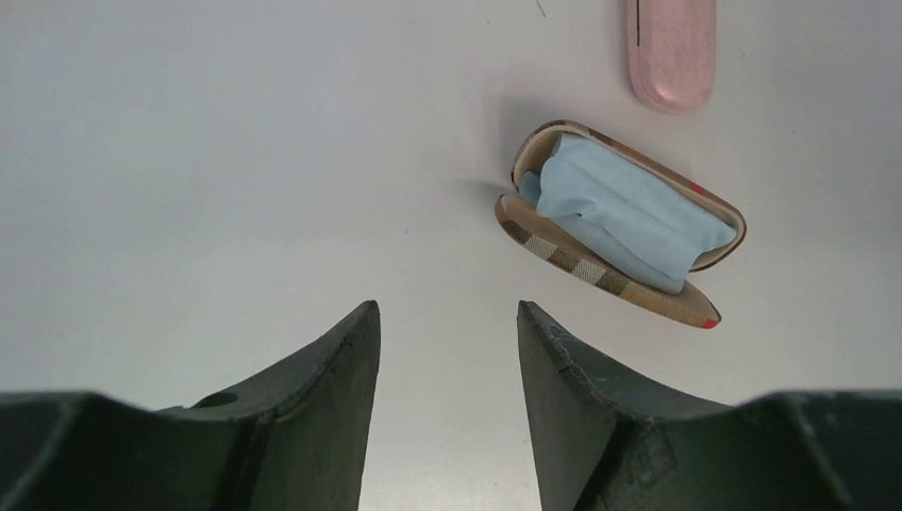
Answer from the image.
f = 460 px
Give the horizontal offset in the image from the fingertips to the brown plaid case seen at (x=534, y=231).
My estimate is 4.8 cm right.
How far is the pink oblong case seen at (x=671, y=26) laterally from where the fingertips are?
15.6 cm right, more or less.
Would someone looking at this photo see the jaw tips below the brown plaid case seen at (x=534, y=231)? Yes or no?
Yes.
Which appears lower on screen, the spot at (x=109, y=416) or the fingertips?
The spot at (x=109, y=416) is lower in the photo.
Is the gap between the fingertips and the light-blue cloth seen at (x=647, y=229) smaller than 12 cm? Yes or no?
no
